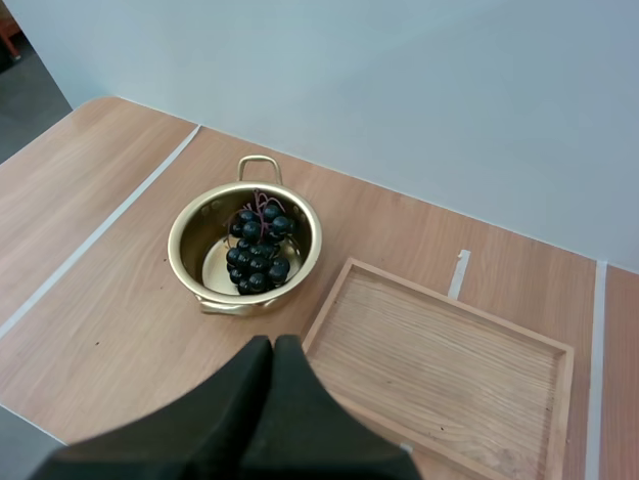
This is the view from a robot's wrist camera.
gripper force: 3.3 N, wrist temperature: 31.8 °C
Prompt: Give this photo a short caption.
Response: Dark grapes in a gold-coloured pot

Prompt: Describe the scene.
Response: A wooden table with strips of light tape stands against a pale wall. On it are a gold-coloured two-handled pot holding a bunch of dark grapes and an empty shallow wooden tray. Dark gripper fingers reach in from the bottom edge.

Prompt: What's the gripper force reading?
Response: The gripper force reads 3.3 N.

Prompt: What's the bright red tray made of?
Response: The tray isn't red; it's light brown wood.

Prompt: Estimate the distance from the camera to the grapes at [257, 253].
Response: ~437 mm

